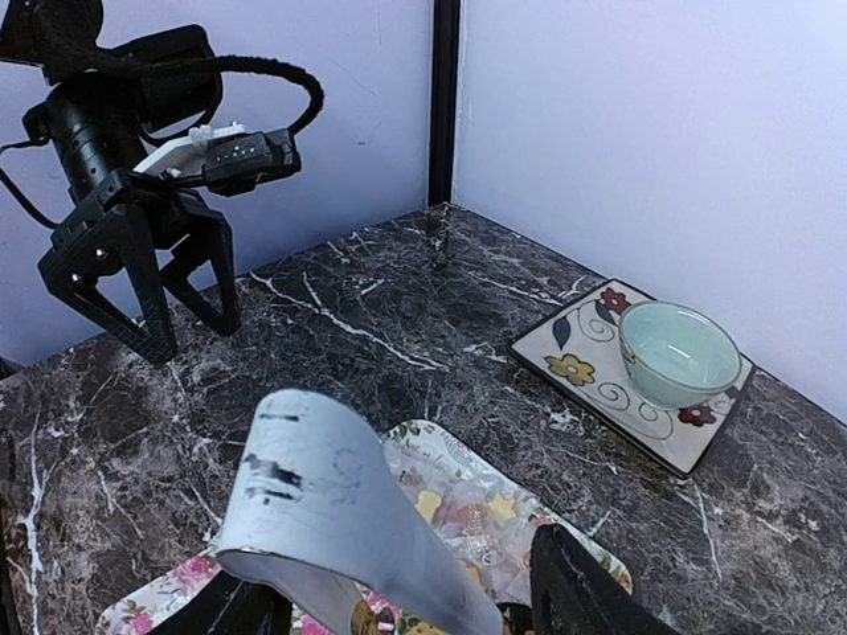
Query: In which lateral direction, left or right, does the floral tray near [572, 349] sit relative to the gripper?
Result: Right
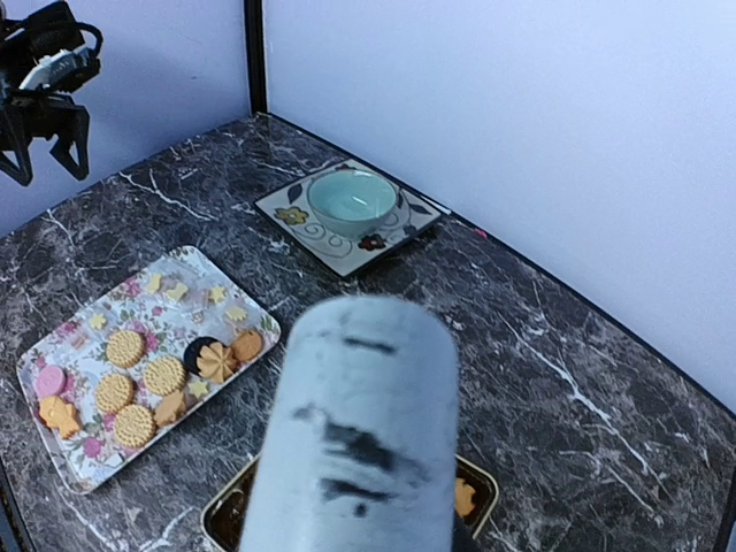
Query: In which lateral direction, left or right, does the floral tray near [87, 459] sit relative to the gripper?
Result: Left
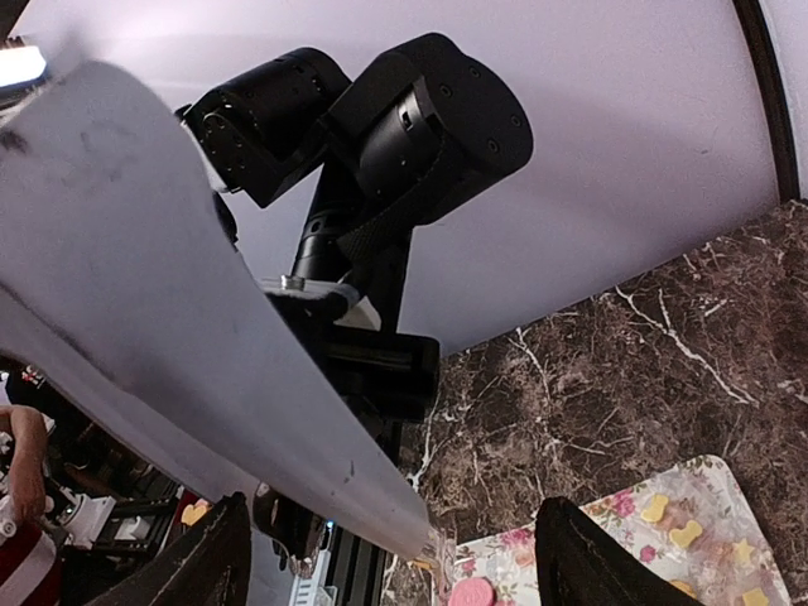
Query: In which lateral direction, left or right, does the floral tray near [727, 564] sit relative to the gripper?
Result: Right
